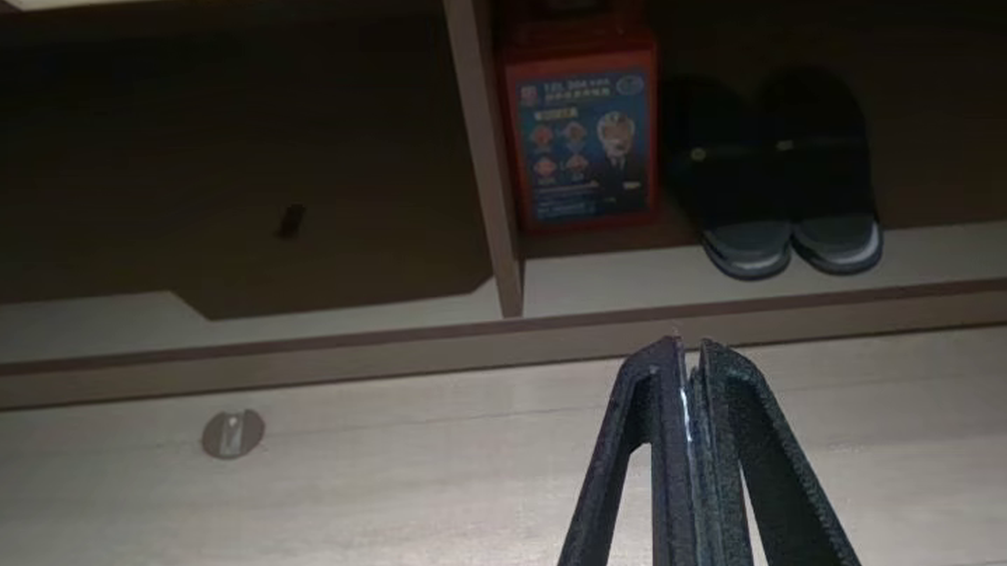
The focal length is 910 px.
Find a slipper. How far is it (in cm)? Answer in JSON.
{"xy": [713, 157], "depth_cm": 90.2}
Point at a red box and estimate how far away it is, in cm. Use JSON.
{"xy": [577, 56], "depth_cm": 75.2}
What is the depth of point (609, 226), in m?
0.898
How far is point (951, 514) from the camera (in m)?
0.806
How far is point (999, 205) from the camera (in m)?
0.912
